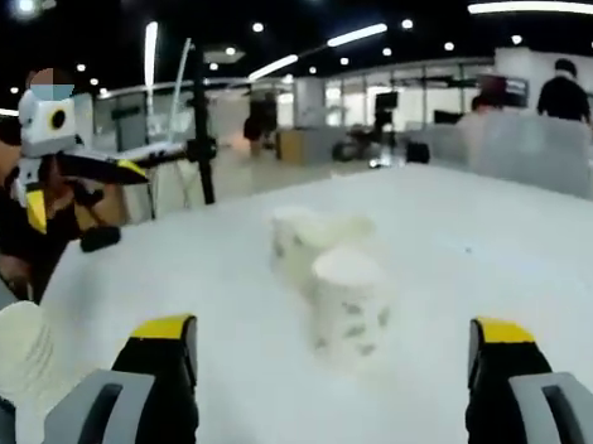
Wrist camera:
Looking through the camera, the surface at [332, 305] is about 171 millimeters away.
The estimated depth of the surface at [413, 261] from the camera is 323 millimeters.
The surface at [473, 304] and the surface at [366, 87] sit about 5511 millimeters from each other.
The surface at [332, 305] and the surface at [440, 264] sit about 212 millimeters from each other.
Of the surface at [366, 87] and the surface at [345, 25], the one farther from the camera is the surface at [366, 87].
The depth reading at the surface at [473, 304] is 224 millimeters.
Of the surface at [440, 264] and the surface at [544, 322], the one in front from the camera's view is the surface at [544, 322].
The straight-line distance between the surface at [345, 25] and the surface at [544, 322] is 4885 millimeters.
